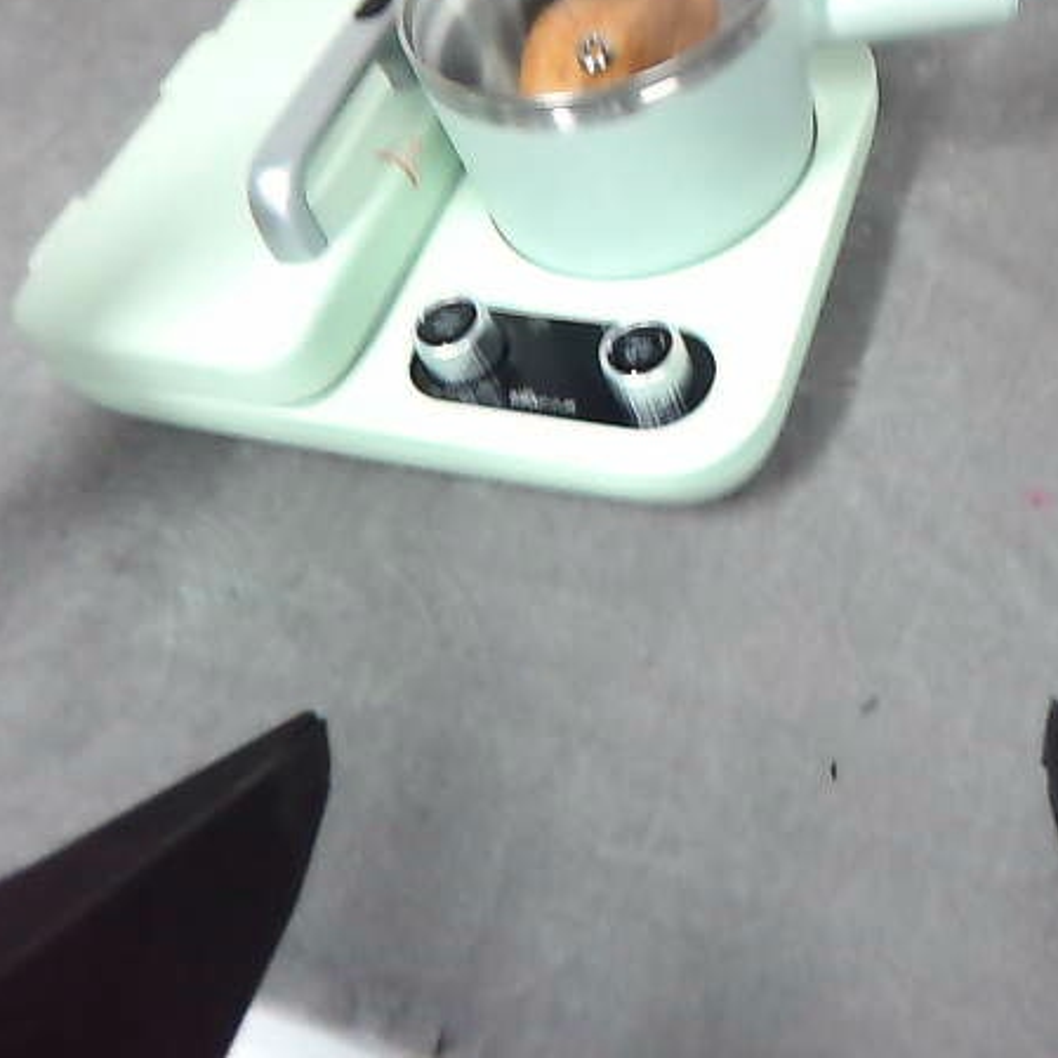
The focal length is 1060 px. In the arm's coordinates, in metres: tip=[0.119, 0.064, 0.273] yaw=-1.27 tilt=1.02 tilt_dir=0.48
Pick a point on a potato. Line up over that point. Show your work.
Potato: pixel (616, 24)
Where the gripper would land: below the image
Error right in the image: about -0.055 m
Error up in the image: about 0.329 m
Image right, in the arm's axes = (cos(yaw), sin(yaw)) = (cos(-1.27), sin(-1.27)) = (0.296, -0.955)
Image up, in the arm's axes = (-sin(yaw), cos(yaw)) = (0.955, 0.296)
Move = error right * image right + error up * image up = -0.055 * (0.296, -0.955) + 0.329 * (0.955, 0.296) = (0.298, 0.150) m
Target = tip + move = (0.119, 0.064) + (0.298, 0.150) = (0.417, 0.214) m
Distance to move = sqrt(0.298^2 + 0.150^2) = 0.334 m
Lined up before the move (within 0.02 m)? 0.334 >= 0.02, so no
